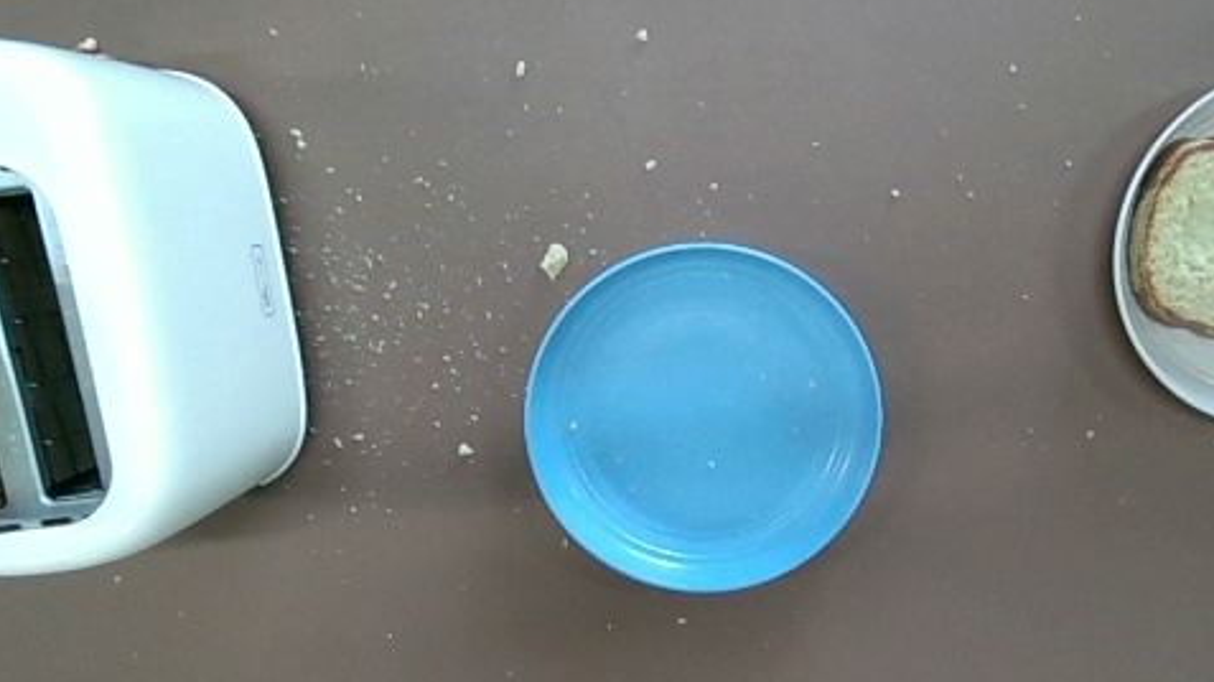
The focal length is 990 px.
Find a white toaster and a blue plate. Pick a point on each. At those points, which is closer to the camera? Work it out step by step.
White toaster: at (90, 189), depth ≈ 39.2 cm
Blue plate: at (701, 410), depth ≈ 56.6 cm
Comparison: 39.2 < 56.6
Closer to the camera: white toaster
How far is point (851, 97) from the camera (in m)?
0.543
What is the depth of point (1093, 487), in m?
0.581
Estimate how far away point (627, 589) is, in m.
0.590
